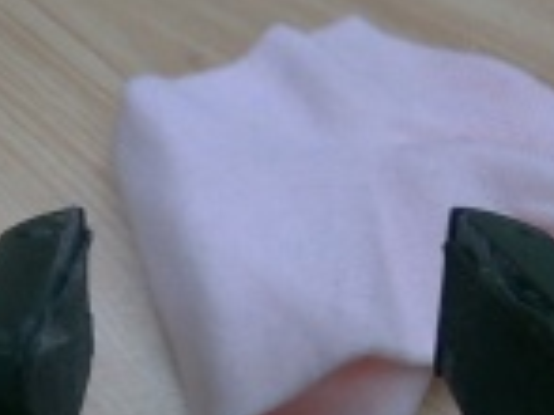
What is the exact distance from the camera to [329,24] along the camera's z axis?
0.206 m

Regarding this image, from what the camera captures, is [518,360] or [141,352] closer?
[518,360]

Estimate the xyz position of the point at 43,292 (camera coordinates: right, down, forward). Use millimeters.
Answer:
(-23, 8, 77)

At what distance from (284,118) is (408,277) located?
1.69 inches

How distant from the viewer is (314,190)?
0.494ft

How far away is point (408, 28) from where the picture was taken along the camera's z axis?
0.206 metres

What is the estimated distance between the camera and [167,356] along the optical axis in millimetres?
157

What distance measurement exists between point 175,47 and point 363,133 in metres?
0.062

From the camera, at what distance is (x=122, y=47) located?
20.2 cm

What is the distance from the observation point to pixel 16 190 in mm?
178

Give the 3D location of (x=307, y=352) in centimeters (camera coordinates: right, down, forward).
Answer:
(0.4, 2.2, 12.5)

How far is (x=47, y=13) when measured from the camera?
209mm

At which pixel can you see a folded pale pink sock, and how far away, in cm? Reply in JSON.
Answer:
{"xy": [344, 232], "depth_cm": 14.4}

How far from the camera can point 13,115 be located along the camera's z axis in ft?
0.623

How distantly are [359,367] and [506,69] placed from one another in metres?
0.078

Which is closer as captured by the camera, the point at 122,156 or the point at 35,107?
the point at 122,156

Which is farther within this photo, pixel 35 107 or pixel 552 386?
pixel 35 107

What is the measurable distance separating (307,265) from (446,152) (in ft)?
0.139
